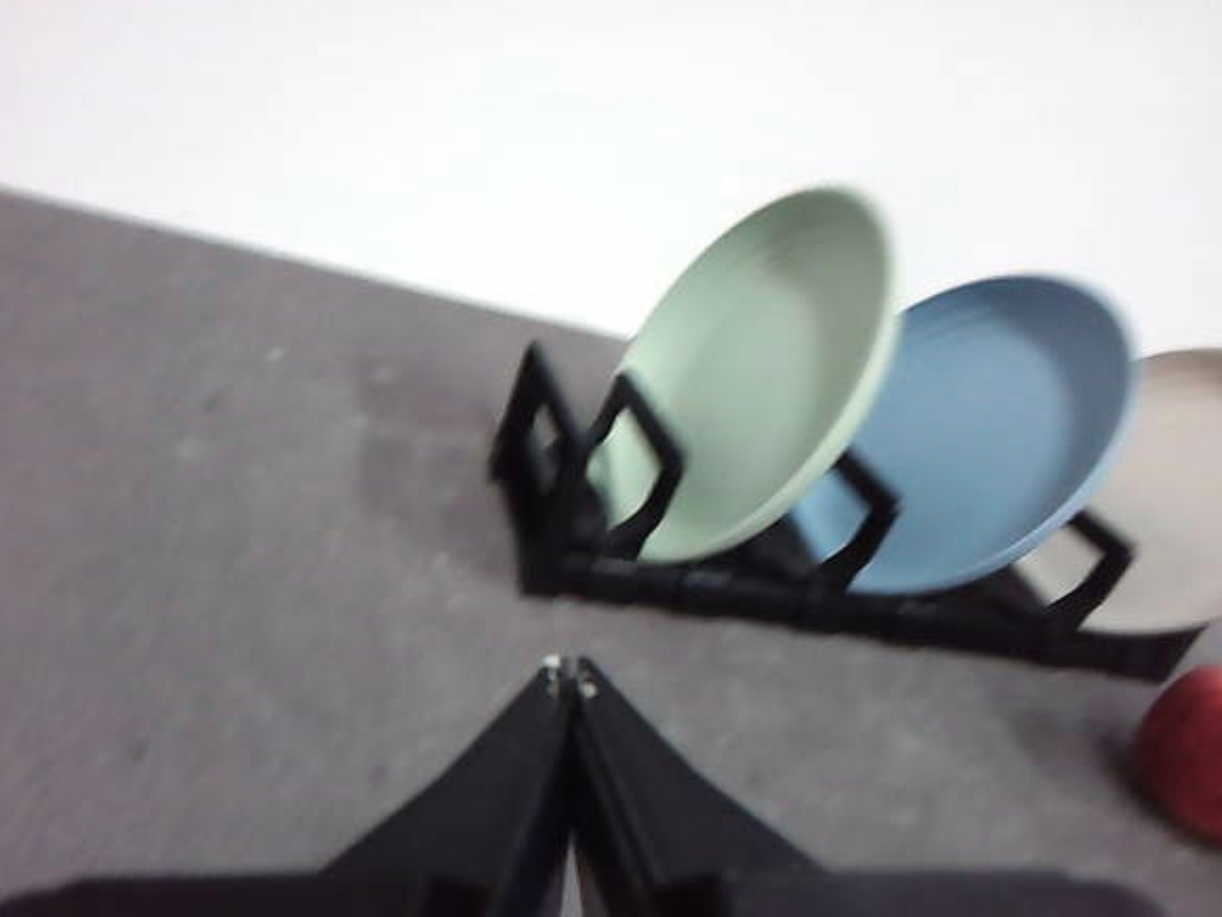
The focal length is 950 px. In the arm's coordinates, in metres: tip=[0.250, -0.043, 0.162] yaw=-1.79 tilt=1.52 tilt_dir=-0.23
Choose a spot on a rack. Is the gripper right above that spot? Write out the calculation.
Rack: pixel (764, 571)
Going straight down, the gripper lands: below the image
Gap right in the image ≈ 0.140 m
Gap up in the image ≈ 0.322 m
Image right, in the arm's axes = (cos(yaw), sin(yaw)) = (cos(-1.79), sin(-1.79)) = (-0.217, -0.976)
Image up, in the arm's axes = (-sin(yaw), cos(yaw)) = (0.976, -0.217)
Move = gap right × image right + gap up × image up = 0.140 × (-0.217, -0.976) + 0.322 × (0.976, -0.217) = (0.284, -0.207) m
Goal = tip + move = (0.250, -0.043) + (0.284, -0.207) = (0.534, -0.250) m
Distance to move = √(0.284² + (-0.207)²) = 0.351 m
Lined up (within 0.02 m)? 0.351 ≥ 0.02, so no
